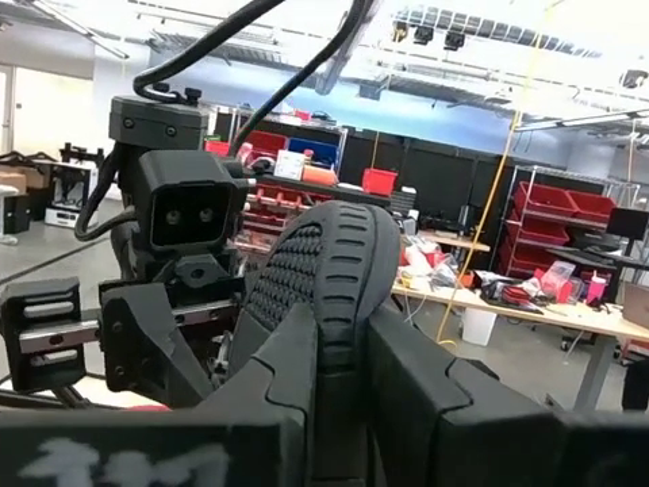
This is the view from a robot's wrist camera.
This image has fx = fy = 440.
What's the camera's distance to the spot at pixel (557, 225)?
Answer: It's 191 in away.
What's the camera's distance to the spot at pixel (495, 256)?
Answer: It's 204 in away.
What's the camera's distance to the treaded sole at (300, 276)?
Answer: It's 5 in away.
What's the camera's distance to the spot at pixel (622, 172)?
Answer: It's 209 in away.
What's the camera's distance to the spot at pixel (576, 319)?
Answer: It's 95 in away.
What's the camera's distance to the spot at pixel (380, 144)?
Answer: It's 203 in away.
